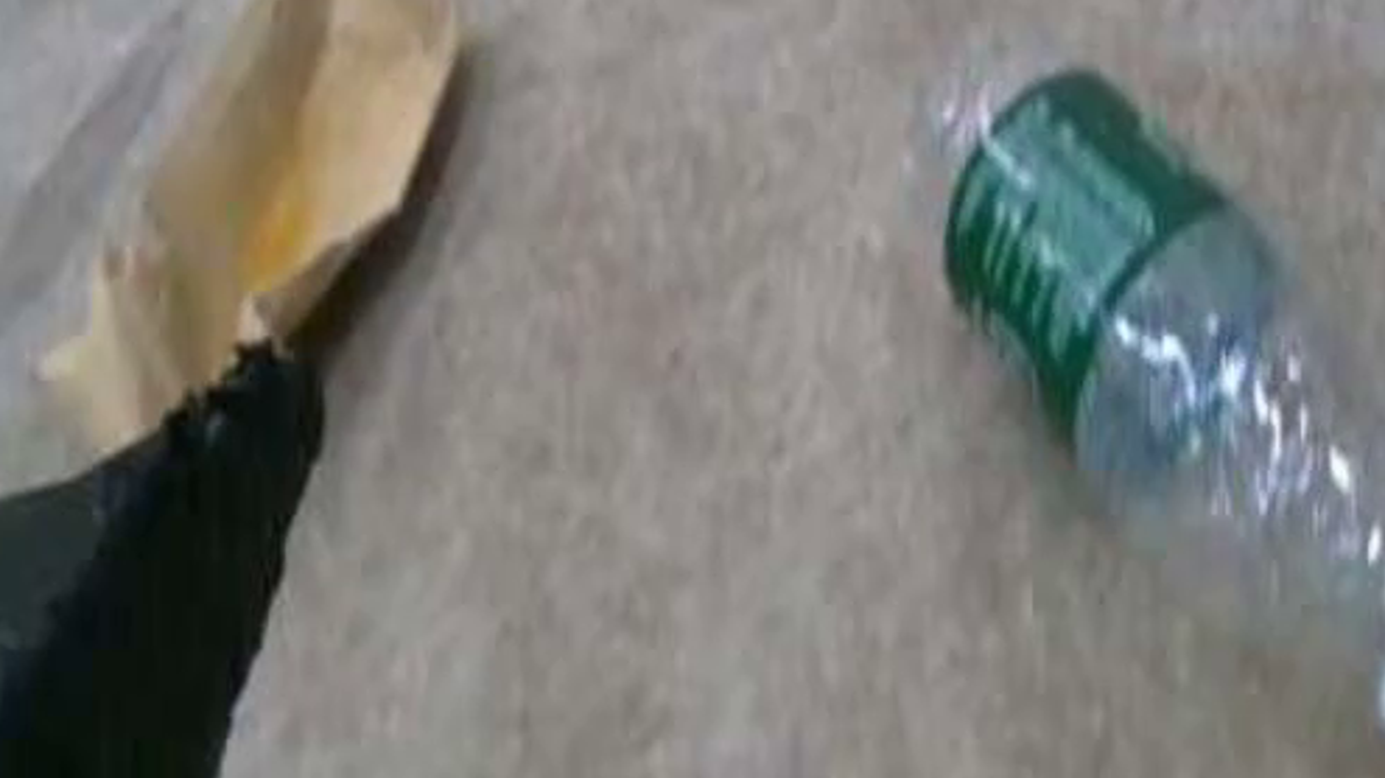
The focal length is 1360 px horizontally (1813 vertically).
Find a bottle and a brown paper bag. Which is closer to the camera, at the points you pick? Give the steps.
Bottle: pixel (1123, 281), depth ≈ 29.3 cm
Brown paper bag: pixel (292, 155), depth ≈ 44.6 cm
Depths: 29.3 < 44.6
Answer: bottle
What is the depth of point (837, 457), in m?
0.367
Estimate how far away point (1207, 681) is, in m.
0.303
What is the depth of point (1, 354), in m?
0.508
